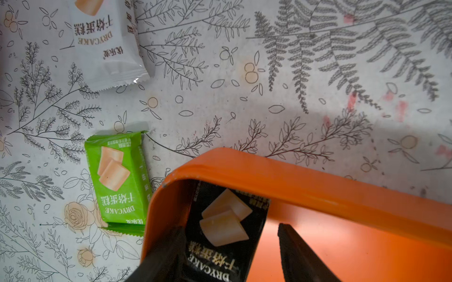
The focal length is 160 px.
Input: Is the white packet at (104,26) lost if only the left half of the frame is kept?
Output: no
Input: If a sheet slid horizontally across the camera's lens and covered the green packet at (116,162) before the black packet at (212,263), which side did it come in from, left or right?
Output: left
Input: If you numbered the green packet at (116,162) and the black packet at (212,263) from right to left, which would get number 1: the green packet at (116,162) or the black packet at (212,263)?
Output: the black packet
